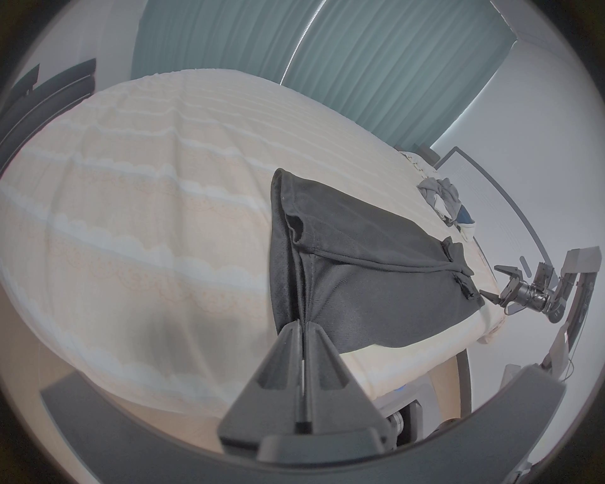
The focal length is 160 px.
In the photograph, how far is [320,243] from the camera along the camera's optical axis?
0.467ft

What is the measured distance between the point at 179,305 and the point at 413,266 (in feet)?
0.86

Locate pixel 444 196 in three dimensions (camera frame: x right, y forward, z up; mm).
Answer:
(617, 553, 197)

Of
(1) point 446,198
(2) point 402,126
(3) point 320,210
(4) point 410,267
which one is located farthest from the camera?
(2) point 402,126

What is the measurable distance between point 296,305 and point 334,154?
0.33 m

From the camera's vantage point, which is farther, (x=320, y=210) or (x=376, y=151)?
(x=376, y=151)

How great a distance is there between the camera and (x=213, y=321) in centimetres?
8.7

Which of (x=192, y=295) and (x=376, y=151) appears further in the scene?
(x=376, y=151)

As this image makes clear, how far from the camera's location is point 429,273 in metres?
0.22

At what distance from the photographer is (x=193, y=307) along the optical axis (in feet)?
0.28

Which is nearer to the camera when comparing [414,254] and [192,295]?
[192,295]

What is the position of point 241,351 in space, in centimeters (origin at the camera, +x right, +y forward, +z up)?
(-3.7, 8.5, -6.7)

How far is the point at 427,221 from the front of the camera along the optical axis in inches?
16.13

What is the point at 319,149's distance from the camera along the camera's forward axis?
11.98 inches

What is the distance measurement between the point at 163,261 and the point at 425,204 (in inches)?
27.98

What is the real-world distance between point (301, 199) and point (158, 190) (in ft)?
0.44

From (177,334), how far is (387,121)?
197.9cm

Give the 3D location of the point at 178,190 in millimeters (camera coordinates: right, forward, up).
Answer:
(-108, 118, 46)

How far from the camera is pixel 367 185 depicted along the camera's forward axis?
31.6cm

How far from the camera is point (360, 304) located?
5.34 inches

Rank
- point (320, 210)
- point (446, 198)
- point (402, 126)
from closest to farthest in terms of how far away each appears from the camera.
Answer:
1. point (320, 210)
2. point (446, 198)
3. point (402, 126)

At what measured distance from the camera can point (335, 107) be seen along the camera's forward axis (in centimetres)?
122.2

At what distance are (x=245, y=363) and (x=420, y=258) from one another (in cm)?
26.2
